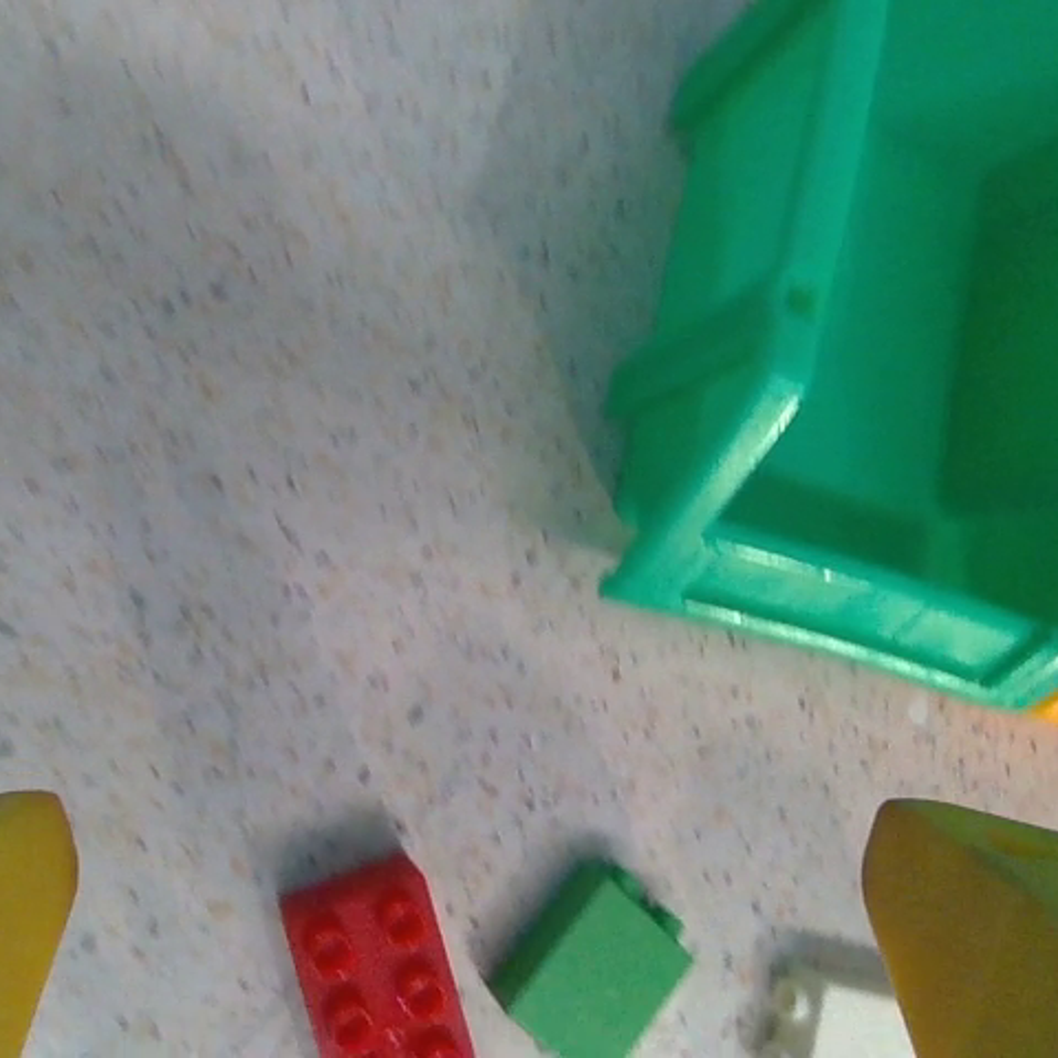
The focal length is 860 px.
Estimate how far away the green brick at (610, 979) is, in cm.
19.5
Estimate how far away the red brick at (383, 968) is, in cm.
18.0
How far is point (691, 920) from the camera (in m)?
0.22
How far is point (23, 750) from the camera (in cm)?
18.5
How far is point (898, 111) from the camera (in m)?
0.26
